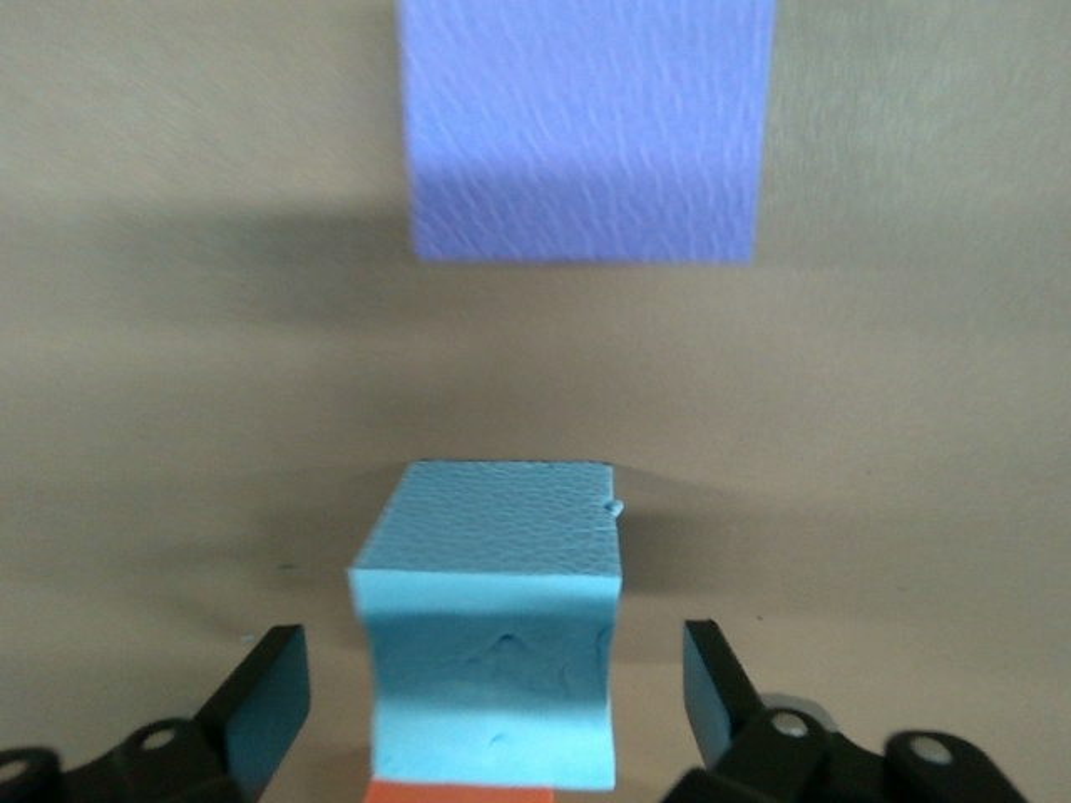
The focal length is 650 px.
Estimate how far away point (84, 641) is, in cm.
23.1
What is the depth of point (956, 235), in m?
0.164
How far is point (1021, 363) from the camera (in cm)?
17.4
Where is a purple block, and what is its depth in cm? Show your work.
Position in the image: (586, 124)
Edge pixels: (405, 131), (763, 131)
Size in pixels = 763 - 405 = 358 px
True size ≈ 7.1 cm
Depth = focal length * true size / size in pixels = 650 * 7.1 / 358 = 12.9 cm
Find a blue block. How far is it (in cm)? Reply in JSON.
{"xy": [491, 643], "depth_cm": 14.2}
